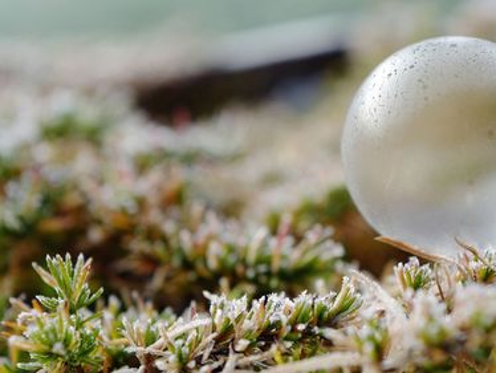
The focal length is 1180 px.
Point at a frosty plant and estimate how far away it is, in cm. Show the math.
Position in the image: (60, 321)
Edge pixels: (52, 371), (70, 258)
Size in the image = √((70 - 52)² + (371 - 258)²) = 114 px
Real size ≈ 2.4 cm
Distance from the camera = focal length × real size / size in the image = 1180 × 2.4 / 114 = 24.8 cm
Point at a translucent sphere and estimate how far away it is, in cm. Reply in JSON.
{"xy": [455, 146], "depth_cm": 24.8}
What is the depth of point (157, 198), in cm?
35.9
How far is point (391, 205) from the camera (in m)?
0.256
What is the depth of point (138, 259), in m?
0.339
